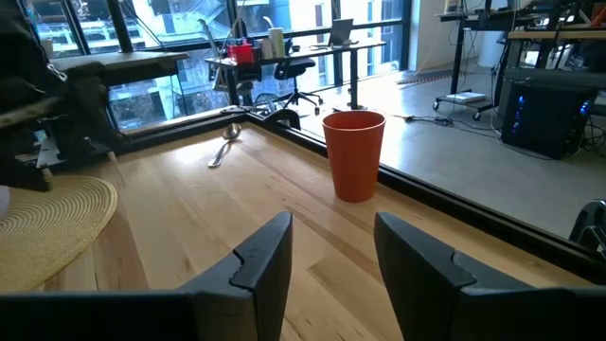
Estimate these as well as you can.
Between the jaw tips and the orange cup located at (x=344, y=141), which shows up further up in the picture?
the orange cup located at (x=344, y=141)
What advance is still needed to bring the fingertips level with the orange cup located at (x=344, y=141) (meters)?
0.256 meters
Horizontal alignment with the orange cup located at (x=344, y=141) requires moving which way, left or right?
right
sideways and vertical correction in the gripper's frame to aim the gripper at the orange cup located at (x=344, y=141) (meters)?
right 0.030 meters, then down 0.039 meters
